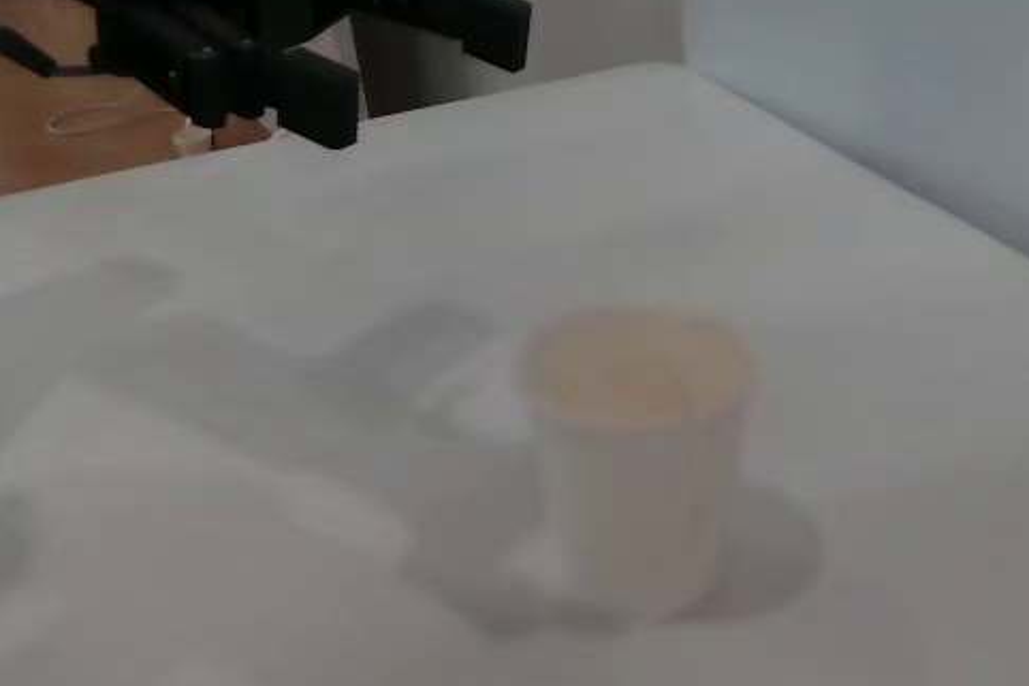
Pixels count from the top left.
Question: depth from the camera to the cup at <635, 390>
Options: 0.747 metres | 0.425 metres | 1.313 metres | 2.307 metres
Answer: 0.425 metres

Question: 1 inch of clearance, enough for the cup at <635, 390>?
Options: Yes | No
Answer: No

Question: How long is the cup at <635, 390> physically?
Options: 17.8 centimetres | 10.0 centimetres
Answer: 10.0 centimetres

